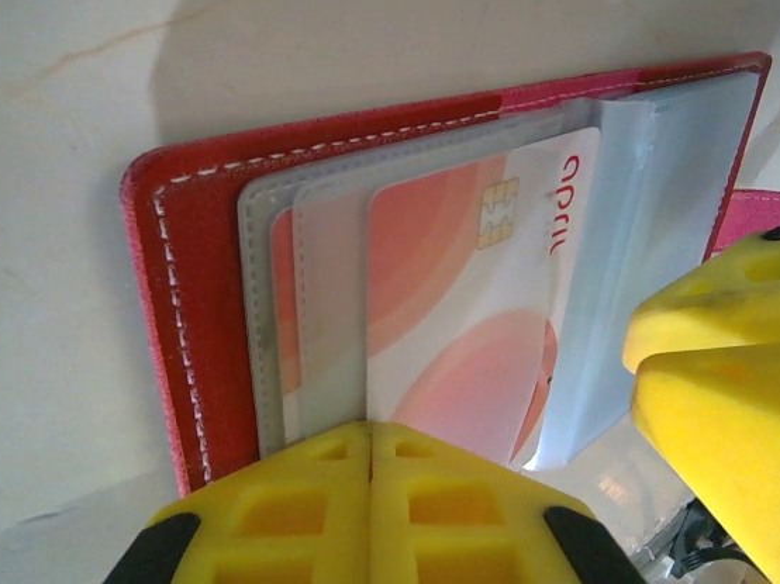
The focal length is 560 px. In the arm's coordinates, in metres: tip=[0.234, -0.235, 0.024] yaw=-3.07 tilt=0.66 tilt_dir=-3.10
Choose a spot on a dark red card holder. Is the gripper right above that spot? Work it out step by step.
Dark red card holder: pixel (186, 289)
Spot straight below the gripper: (341, 421)
Error right in the image: about -0.024 m
Error up in the image: about 0.040 m
Image right, in the arm's axes = (cos(yaw), sin(yaw)) = (cos(-3.07), sin(-3.07)) = (-0.997, -0.072)
Image up, in the arm's axes = (-sin(yaw), cos(yaw)) = (0.072, -0.997)
Move = error right * image right + error up * image up = -0.024 * (-0.997, -0.072) + 0.040 * (0.072, -0.997) = (0.027, -0.038) m
Target = tip + move = (0.234, -0.235) + (0.027, -0.038) = (0.261, -0.273) m
Length of the move = sqrt(0.027^2 + (-0.038)^2) = 0.047 m
Lined up (within 0.02 m)? 0.047 >= 0.02, so no
